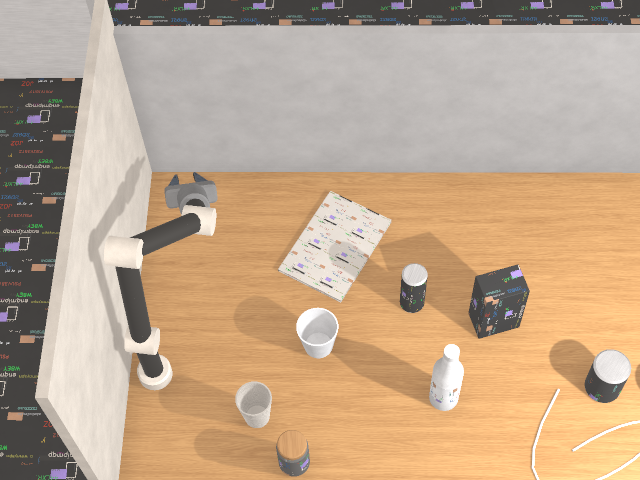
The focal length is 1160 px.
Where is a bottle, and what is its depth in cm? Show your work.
Location: (446, 379)
Edges: (432, 374), (462, 379)
Size in the image = sqrt((462 - 432)**2 + (379 - 374)**2) = 30 px
Real size ~ 6.0 cm
Distance = focal length * real size / size in the image = 1160 * 6.0 / 30 = 232.0 cm
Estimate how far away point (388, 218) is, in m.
2.581
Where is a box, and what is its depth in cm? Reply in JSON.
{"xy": [498, 301], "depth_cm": 230.3}
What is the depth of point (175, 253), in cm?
256.3
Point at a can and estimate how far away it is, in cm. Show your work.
Location: (413, 287)
Edges: (401, 286), (425, 289)
Size in the image = sqrt((425 - 401)**2 + (289 - 286)**2) = 24 px
Real size ~ 4.9 cm
Distance = focal length * real size / size in the image = 1160 * 4.9 / 24 = 236.8 cm
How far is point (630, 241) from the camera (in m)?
2.547
